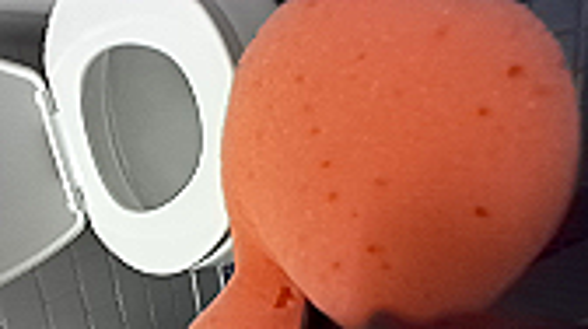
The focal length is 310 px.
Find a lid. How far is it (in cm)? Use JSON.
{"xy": [40, 225], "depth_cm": 48.9}
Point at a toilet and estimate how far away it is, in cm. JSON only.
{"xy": [127, 166], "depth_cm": 51.6}
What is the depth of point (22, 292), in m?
0.695
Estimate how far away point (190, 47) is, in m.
0.210
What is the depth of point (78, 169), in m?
0.492
